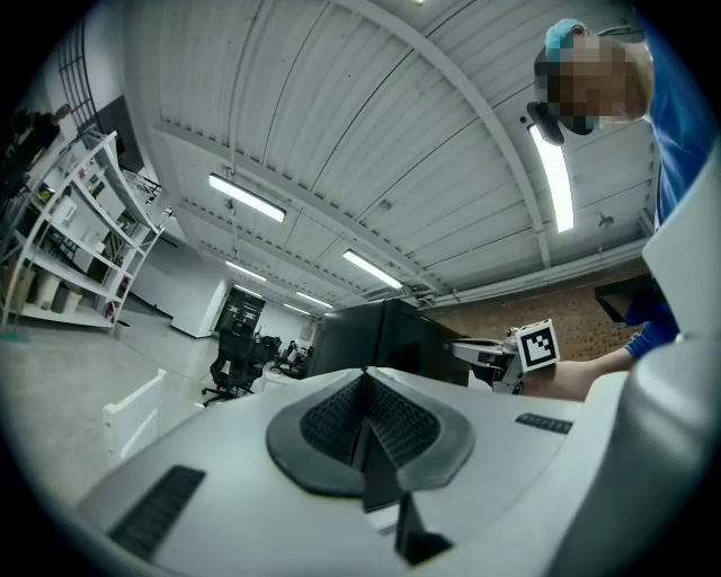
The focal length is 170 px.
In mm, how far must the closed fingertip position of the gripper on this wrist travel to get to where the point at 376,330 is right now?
252

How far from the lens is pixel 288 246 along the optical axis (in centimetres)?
334.6

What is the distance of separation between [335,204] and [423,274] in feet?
6.261

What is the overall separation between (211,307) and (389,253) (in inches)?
219.66

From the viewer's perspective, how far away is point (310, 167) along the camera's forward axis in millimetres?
1701

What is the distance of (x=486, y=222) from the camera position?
1.795 metres

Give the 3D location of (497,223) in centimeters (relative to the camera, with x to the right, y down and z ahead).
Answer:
(170.3, -79.9, 174.8)

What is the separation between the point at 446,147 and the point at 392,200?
849 millimetres

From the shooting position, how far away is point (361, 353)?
37.5cm

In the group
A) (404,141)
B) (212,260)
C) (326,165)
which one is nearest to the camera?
(404,141)

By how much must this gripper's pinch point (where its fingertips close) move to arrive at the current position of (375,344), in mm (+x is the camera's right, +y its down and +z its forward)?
(19, 67, 234)

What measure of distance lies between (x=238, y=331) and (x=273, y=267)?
9.466 feet

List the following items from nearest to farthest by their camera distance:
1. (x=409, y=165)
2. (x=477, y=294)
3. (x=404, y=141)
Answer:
1. (x=404, y=141)
2. (x=409, y=165)
3. (x=477, y=294)

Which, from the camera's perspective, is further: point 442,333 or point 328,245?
point 328,245

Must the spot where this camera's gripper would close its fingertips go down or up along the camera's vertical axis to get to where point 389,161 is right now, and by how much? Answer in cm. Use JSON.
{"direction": "up", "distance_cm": 132.8}

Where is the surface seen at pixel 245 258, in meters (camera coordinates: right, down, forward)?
(-3.287, -0.788, 4.180)

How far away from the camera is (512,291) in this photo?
7.409 ft

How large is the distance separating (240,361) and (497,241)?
3763mm

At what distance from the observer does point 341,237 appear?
9.014 feet

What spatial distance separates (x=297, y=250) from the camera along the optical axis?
134.91 inches

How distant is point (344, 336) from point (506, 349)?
0.390m

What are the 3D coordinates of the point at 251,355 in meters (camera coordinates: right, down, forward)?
(-1.477, 0.920, 1.946)

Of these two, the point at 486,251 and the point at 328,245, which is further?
the point at 328,245

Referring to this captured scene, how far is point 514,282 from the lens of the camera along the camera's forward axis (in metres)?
2.071

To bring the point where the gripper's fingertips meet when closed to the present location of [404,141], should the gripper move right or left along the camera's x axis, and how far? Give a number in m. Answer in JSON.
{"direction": "right", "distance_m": 0.385}

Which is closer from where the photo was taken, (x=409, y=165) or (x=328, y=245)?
(x=409, y=165)

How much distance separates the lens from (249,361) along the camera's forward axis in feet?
6.341
